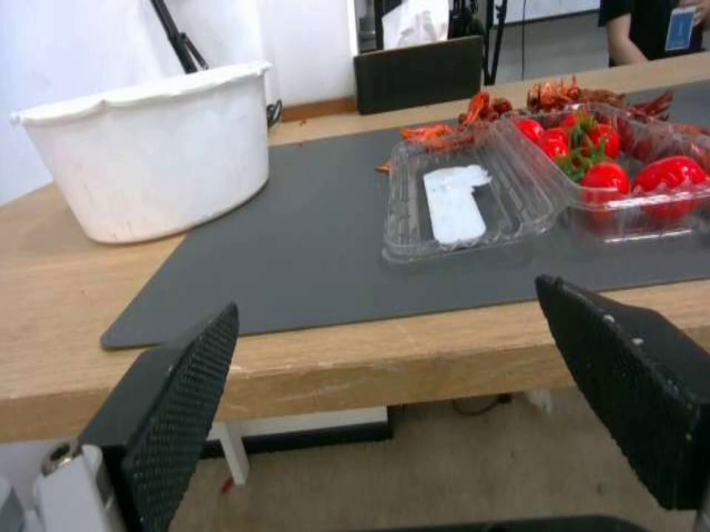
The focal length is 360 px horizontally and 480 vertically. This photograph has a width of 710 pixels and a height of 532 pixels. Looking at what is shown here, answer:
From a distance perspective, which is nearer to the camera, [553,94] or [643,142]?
[643,142]

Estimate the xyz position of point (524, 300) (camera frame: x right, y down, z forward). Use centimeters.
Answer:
(8.8, 1.2, 18.5)

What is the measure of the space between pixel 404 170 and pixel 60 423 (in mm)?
292

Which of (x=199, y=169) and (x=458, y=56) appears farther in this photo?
(x=458, y=56)

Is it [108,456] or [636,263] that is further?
[636,263]

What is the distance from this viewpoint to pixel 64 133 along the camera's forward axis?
27.5 cm

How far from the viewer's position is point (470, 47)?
62.3 cm

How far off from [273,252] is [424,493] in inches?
32.52

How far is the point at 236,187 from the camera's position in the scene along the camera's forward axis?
1.106 feet

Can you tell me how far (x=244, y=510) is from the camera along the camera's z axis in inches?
37.43

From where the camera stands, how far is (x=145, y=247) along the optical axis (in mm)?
313

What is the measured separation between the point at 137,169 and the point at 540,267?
0.976ft

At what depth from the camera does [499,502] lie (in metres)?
0.881

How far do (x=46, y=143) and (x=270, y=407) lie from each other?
0.265 m

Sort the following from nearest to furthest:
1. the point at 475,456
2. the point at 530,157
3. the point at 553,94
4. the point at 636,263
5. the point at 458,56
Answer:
the point at 636,263, the point at 530,157, the point at 553,94, the point at 458,56, the point at 475,456

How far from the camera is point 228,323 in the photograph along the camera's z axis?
0.114 m

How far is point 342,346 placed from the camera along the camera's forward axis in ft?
0.587

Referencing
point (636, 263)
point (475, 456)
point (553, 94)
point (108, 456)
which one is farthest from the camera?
point (475, 456)

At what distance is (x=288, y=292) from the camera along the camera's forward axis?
0.221 m

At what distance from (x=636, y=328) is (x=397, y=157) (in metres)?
0.302

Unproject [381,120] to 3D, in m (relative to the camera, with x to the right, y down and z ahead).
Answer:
(0.047, -0.184, 0.600)

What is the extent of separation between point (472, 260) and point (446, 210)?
0.057 metres

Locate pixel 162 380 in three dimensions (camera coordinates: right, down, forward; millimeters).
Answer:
(-45, 20, 84)
